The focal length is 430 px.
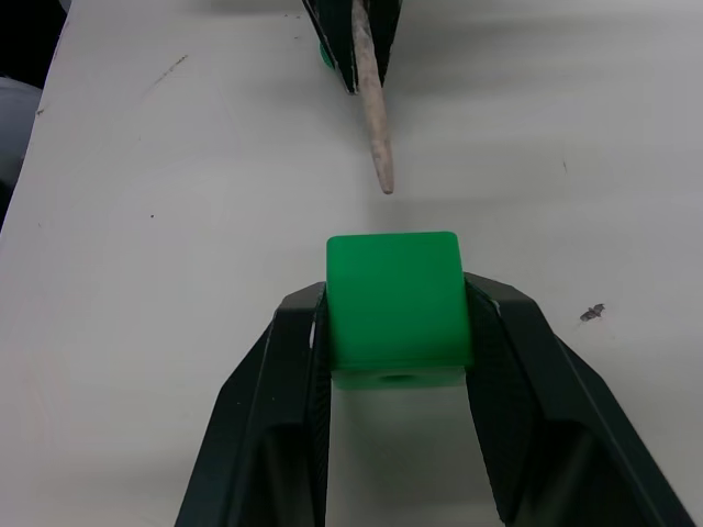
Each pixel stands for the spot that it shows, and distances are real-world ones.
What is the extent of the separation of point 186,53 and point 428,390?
140 millimetres

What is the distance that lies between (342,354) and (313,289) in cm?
1.5

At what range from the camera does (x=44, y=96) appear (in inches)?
5.86

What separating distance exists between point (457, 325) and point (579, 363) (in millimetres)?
21

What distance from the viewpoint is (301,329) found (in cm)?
7.1

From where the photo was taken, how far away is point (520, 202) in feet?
0.392

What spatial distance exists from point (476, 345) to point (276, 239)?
0.062 m

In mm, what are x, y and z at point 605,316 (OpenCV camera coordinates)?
(63, 14, 106)

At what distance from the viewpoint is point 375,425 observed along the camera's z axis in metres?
0.093

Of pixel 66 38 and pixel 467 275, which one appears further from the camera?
pixel 66 38

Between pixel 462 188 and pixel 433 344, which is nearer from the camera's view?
pixel 433 344

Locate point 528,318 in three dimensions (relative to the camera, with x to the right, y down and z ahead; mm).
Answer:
(29, 10, 70)

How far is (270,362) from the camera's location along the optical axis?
0.066 m

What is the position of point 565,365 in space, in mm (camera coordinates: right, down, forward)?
(32, 16, 64)

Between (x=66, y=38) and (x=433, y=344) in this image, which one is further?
(x=66, y=38)

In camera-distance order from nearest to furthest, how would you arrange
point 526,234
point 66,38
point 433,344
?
1. point 433,344
2. point 526,234
3. point 66,38

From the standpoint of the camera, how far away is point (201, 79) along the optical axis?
14.6 centimetres

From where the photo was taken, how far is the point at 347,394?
97 mm

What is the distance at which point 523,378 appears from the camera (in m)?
0.061

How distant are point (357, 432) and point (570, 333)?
0.057 meters

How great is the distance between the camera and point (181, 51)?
153mm

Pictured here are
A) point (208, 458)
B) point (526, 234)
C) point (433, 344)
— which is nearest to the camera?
point (208, 458)

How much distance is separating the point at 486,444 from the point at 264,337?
0.044 m
